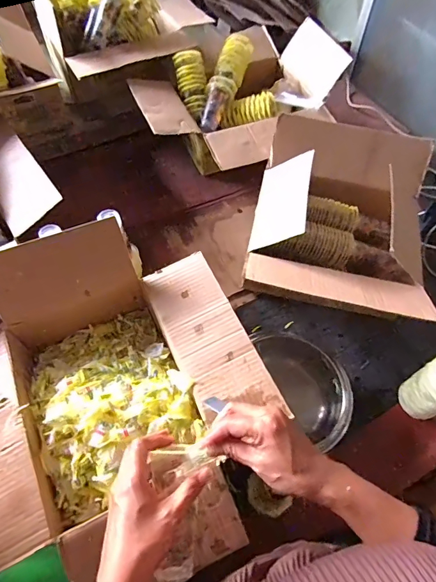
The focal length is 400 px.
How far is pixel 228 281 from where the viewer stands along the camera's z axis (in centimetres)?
87.8

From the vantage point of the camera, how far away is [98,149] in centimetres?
103.7

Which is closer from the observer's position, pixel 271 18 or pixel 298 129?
pixel 298 129

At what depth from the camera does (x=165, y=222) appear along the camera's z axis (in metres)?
0.965

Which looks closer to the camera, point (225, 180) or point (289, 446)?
point (289, 446)

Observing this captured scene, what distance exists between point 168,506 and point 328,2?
2.142 m

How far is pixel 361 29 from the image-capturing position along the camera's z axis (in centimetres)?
126.0

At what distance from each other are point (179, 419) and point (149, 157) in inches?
28.04

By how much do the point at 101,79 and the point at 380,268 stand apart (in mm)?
883

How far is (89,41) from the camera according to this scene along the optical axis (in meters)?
1.044

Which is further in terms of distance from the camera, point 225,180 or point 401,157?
point 225,180

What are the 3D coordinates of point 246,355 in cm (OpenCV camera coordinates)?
(4.5, 10.2, 62.6)

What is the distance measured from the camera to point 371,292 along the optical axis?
0.690m

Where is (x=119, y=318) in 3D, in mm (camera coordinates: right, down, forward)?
(-188, 52, 764)

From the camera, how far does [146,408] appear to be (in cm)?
60.5

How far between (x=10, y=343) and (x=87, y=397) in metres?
0.160

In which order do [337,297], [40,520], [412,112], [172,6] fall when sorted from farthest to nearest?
[412,112], [172,6], [337,297], [40,520]

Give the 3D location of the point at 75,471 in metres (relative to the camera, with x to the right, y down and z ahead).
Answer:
(-0.207, 0.262, 0.576)

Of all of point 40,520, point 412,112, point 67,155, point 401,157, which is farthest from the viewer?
point 412,112

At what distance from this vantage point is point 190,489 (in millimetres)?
392

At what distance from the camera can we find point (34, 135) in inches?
39.41

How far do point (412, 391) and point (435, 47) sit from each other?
981 millimetres

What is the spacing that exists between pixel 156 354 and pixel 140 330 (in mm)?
87
